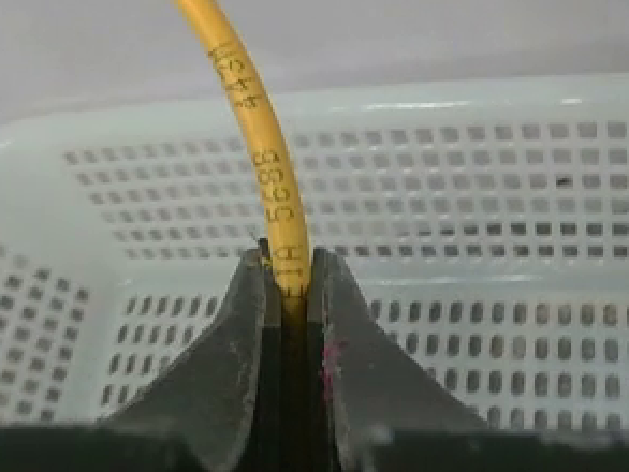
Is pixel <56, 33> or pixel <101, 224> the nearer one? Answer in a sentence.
Pretty sure it's pixel <56, 33>.

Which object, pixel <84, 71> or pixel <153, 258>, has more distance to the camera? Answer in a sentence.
Pixel <153, 258> is further.

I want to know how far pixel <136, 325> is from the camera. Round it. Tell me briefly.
Approximately 44 cm.

